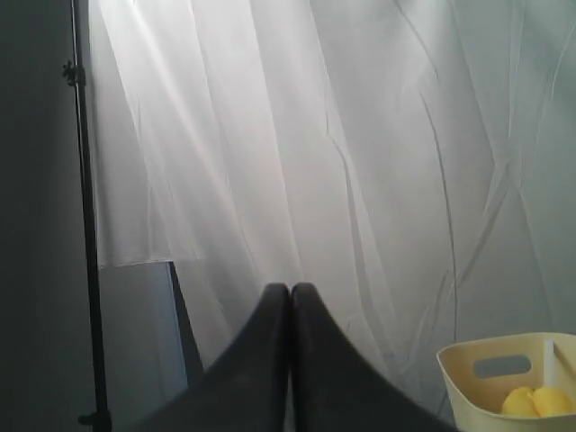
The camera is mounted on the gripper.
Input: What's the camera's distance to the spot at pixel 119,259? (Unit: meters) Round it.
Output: 0.93
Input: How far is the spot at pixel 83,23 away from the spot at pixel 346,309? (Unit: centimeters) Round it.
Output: 79
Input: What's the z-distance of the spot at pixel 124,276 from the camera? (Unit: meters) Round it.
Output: 1.05
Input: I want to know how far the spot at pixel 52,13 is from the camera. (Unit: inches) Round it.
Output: 40
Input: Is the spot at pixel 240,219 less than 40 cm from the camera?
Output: no
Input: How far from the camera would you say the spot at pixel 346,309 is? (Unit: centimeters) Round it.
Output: 83
